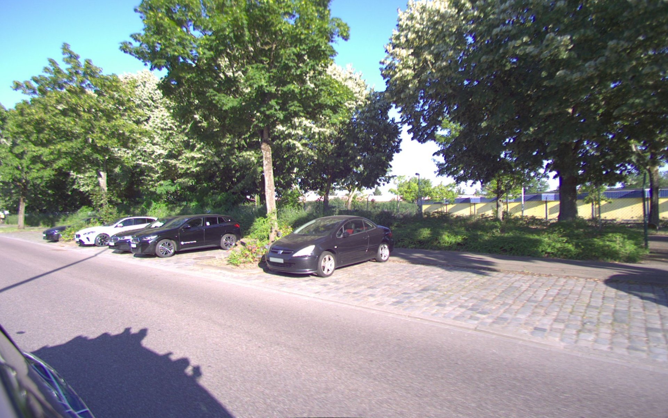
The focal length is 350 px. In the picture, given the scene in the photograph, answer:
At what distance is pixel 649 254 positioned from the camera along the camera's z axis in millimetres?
9282

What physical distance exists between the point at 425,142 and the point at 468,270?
9.48 m

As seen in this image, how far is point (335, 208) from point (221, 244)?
18.6ft

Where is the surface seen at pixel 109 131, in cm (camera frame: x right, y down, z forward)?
(-1315, -446, 2084)

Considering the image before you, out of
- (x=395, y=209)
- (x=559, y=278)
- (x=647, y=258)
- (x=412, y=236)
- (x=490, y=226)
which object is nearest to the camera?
(x=559, y=278)

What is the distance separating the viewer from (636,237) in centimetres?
977

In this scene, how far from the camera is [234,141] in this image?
20.7 m

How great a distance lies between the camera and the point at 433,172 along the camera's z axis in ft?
90.1

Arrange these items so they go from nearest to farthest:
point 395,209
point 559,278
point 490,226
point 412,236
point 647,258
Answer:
point 559,278
point 647,258
point 490,226
point 412,236
point 395,209

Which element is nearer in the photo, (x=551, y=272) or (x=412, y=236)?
(x=551, y=272)

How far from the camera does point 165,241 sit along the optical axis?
13072 millimetres

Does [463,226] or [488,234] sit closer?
[488,234]

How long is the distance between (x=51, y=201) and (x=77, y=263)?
37845 millimetres

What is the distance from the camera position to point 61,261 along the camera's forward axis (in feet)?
40.7

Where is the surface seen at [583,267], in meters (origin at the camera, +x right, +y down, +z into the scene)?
(6.11, 1.39, 8.33)

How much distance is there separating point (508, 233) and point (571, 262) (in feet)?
10.3

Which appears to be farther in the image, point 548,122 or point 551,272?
point 548,122

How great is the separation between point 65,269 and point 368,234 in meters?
9.02

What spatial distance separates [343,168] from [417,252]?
11.2 metres

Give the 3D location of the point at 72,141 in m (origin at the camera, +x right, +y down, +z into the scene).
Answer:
(-14.21, -3.60, 19.27)

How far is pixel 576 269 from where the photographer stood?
26.8 ft

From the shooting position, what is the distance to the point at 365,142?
2029 cm

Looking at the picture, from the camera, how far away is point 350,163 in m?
18.8
